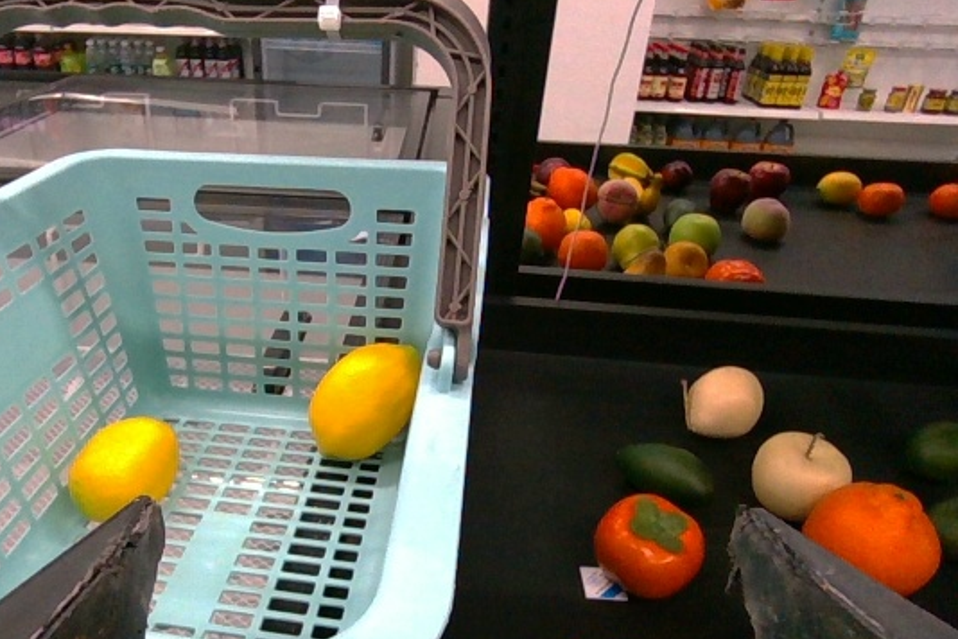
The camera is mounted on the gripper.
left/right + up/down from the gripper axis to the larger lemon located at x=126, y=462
Shift 15.7 centimeters left and 18.1 centimeters down.
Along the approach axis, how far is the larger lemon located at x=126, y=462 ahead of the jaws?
Roughly 25.7 centimeters.
